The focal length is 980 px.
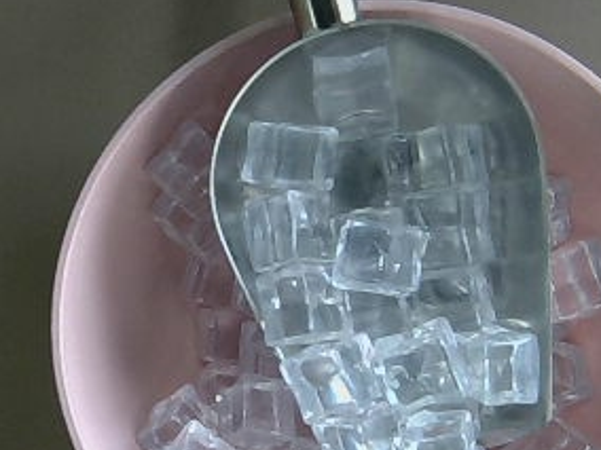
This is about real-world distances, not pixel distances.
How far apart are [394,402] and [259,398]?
0.167ft

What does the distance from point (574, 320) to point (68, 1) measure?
0.23 metres

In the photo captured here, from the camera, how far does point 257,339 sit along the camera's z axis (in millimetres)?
344

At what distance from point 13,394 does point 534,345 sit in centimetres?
20.5

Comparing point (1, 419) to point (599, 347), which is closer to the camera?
point (599, 347)

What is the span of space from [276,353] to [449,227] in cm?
6.7

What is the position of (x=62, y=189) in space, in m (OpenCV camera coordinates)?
(-0.097, -0.015, 0.396)

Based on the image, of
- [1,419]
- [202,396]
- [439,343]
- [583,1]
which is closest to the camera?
[439,343]

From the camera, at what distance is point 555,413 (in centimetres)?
35.5

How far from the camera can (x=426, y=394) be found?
305mm

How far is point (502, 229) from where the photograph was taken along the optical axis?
310 millimetres

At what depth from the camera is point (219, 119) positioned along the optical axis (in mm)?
336

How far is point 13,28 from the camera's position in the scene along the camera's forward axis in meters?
0.40

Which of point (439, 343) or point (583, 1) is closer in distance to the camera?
point (439, 343)

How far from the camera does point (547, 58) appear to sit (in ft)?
1.03

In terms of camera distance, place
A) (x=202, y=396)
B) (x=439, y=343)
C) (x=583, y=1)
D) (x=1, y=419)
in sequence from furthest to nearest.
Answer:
(x=583, y=1) → (x=1, y=419) → (x=202, y=396) → (x=439, y=343)

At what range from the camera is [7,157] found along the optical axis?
39.7 centimetres

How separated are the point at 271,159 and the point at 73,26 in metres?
0.14

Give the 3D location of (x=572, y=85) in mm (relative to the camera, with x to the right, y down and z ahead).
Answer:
(82, -42, 316)

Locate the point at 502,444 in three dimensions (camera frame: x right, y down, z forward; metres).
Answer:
(0.066, 0.072, 0.325)

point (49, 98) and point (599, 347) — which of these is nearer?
point (599, 347)

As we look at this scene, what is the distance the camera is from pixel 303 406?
12.14 inches

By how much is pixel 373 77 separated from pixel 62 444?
7.57 inches
